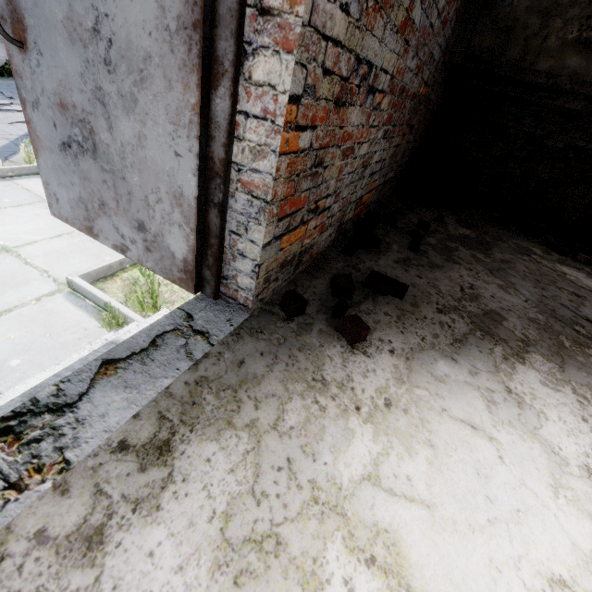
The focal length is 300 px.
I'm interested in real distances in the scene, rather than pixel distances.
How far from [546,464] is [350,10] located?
6.38 ft

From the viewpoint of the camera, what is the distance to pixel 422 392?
1390mm

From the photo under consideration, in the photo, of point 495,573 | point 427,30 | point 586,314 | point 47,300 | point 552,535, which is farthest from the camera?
point 47,300

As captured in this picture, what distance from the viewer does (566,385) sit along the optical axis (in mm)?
1681

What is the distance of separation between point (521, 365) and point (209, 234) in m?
1.89

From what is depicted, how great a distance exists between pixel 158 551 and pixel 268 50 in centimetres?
148

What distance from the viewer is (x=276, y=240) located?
1.42 metres

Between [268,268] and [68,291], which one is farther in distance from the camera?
[68,291]

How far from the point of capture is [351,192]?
2299 mm

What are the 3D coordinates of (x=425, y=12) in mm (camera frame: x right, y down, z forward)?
(842, -1836, 1917)

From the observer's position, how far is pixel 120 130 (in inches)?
51.0

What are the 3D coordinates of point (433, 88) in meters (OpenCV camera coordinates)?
(1.62, -2.46, 3.50)

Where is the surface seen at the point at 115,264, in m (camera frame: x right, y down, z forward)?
(-2.05, -0.36, 3.35)

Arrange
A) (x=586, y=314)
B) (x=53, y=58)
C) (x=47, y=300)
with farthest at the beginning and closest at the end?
(x=47, y=300) > (x=586, y=314) > (x=53, y=58)

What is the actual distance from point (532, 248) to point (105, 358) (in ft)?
15.1

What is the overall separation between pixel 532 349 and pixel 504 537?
1.33 metres

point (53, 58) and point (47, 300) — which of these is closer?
point (53, 58)

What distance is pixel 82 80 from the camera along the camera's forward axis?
126cm

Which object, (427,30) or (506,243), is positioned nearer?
(427,30)

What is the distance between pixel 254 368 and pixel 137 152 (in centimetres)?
108

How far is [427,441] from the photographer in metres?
1.19

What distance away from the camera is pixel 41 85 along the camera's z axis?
1.39 meters

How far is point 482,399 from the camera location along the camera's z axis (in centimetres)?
144
